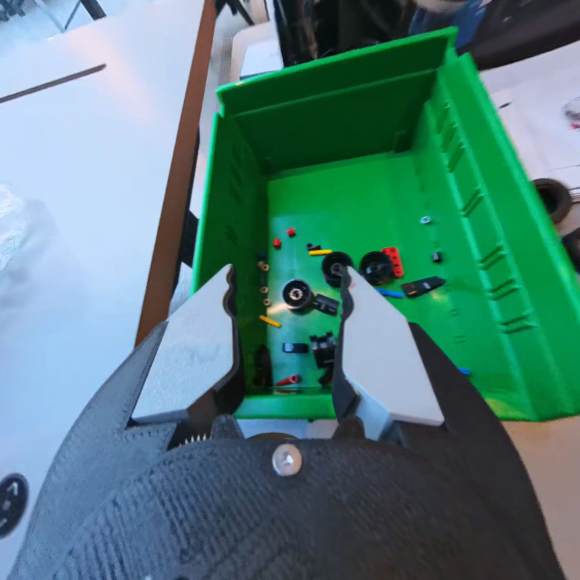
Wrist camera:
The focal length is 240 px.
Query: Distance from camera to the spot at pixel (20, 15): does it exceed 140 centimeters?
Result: Yes.
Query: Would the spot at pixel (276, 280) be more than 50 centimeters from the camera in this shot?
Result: No.
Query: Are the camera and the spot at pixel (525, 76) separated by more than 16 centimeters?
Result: Yes.
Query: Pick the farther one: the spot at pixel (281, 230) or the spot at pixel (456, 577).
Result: spot at pixel (281, 230)
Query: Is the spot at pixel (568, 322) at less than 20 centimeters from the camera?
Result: Yes.
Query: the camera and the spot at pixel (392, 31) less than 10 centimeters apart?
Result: No.
